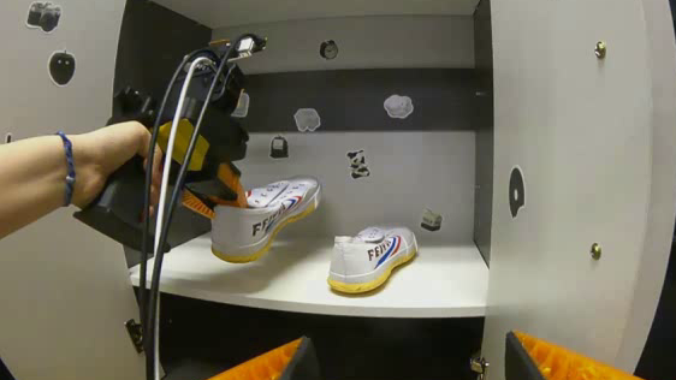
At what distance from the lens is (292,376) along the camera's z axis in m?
0.13

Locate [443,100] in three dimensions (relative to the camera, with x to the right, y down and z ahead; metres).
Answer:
(0.189, -0.185, 0.659)

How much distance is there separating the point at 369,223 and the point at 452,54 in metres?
0.39

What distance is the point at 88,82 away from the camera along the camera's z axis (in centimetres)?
39.4

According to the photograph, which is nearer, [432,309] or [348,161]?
[432,309]

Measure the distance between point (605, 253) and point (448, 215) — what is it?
567 millimetres

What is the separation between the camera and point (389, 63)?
2.192ft

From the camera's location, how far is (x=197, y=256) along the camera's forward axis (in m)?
0.61

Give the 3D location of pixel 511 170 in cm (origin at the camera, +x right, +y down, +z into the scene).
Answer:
(14.1, -1.7, 28.8)

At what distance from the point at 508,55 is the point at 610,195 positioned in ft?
0.67

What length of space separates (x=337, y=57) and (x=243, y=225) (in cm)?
40.6

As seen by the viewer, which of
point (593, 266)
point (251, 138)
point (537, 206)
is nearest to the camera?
point (593, 266)

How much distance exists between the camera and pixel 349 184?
71.9 cm

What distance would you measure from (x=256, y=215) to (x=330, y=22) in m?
0.45

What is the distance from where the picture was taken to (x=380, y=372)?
1.858 ft

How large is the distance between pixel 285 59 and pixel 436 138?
1.112 feet

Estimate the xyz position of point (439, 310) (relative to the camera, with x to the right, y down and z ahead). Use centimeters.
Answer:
(11.4, 16.4, 42.0)

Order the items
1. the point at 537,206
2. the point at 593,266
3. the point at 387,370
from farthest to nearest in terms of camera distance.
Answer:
the point at 387,370, the point at 537,206, the point at 593,266

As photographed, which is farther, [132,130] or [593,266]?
[132,130]

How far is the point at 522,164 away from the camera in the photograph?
0.26 m

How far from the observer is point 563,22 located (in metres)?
0.16

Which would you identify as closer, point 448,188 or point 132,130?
point 132,130

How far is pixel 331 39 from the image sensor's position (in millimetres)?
680
